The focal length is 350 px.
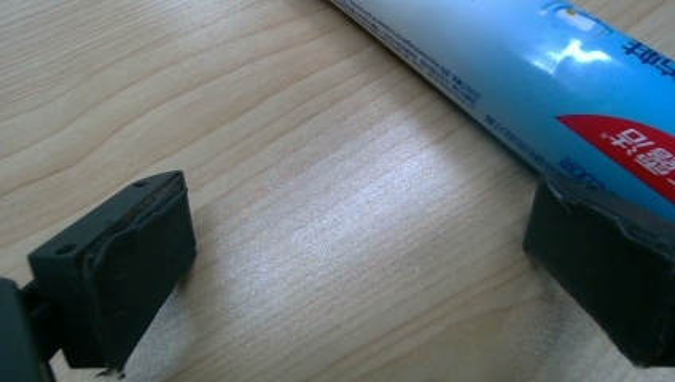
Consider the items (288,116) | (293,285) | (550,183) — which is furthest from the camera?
(288,116)

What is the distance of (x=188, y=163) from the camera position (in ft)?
0.357

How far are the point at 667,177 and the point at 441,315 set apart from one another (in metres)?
0.060

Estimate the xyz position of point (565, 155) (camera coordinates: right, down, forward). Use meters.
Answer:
(0.059, -0.009, 0.087)

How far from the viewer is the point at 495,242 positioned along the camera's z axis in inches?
4.01

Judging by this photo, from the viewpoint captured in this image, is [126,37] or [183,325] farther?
[126,37]

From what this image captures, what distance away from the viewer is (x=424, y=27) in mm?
101

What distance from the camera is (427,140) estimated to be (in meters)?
0.114

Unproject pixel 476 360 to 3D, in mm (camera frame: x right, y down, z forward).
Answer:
(37, 45, 90)

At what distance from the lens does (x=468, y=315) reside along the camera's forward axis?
94 millimetres

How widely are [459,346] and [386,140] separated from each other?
0.064m

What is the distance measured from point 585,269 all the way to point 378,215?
0.054m

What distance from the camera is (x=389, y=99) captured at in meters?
0.120

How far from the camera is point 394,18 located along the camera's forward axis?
0.352ft

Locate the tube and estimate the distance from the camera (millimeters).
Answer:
(550, 72), 85 millimeters

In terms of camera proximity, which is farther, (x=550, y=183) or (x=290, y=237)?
(x=290, y=237)

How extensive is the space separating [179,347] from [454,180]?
3.62 inches

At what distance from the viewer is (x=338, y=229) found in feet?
0.334
